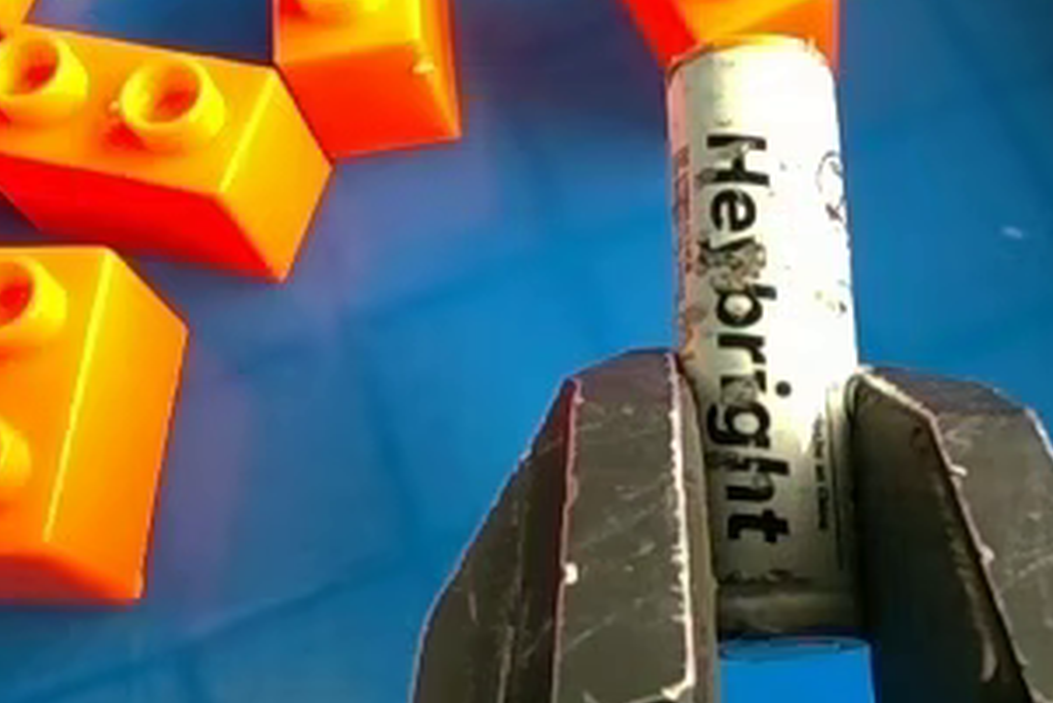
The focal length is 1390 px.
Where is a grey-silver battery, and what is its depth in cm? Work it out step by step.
Position in the image: (760, 215)
Edges: (680, 342), (855, 334)
Apparent size = √((855 − 680)² + (342 − 334)²) = 175 px
True size ≈ 1.3 cm
Depth = focal length × true size / apparent size = 1390 × 1.3 / 175 = 10.3 cm
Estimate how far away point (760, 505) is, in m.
0.10
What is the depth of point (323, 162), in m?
0.15
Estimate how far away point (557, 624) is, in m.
0.07
